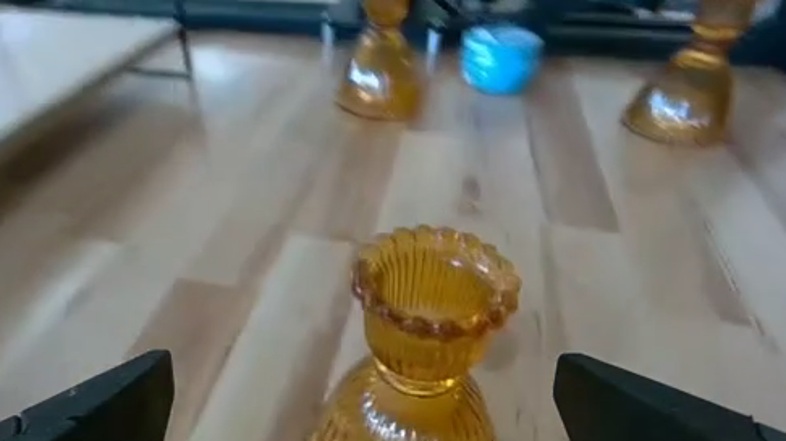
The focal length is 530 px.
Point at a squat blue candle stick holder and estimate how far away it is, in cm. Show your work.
Pixel: (500, 54)
Edge pixels: (461, 58), (539, 58)
Size in pixels = 539 - 461 = 78 px
Actual size ≈ 6.4 cm
Distance = focal length * actual size / size in pixels = 530 * 6.4 / 78 = 43.5 cm
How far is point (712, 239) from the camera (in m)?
0.306
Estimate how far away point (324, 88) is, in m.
0.485
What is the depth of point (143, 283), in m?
0.275
